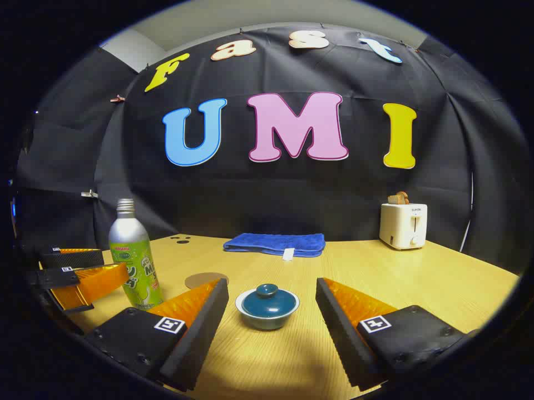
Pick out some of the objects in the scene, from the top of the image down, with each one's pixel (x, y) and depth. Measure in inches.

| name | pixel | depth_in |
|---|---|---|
| pink letter M | [319, 114] | 22.2 |
| blue letter U | [177, 152] | 26.9 |
| yellow letter I | [399, 155] | 21.1 |
| white toaster | [402, 226] | 17.6 |
| green aluminum bottle | [128, 239] | 6.6 |
| blue towel | [311, 245] | 22.3 |
| brown round coaster | [195, 280] | 12.8 |
| blue lidded bowl | [267, 306] | 6.9 |

